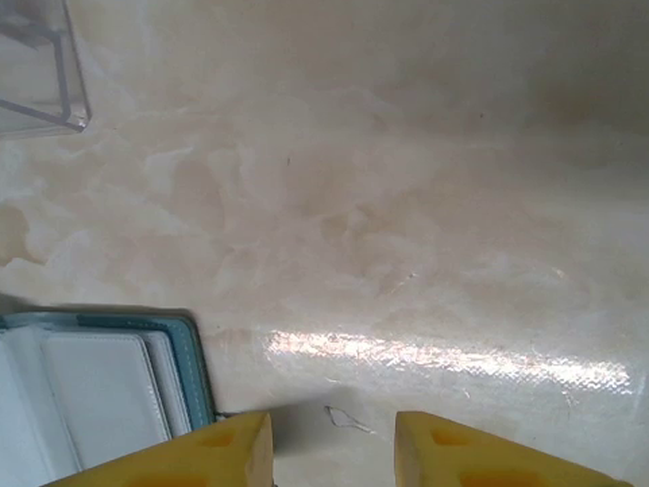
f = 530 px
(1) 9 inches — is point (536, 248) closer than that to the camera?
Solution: yep
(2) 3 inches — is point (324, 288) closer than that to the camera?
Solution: nope
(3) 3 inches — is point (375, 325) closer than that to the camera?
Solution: nope
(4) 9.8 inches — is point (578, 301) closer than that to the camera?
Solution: yep
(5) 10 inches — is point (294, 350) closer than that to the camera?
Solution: yep
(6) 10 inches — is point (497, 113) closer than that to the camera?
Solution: yep
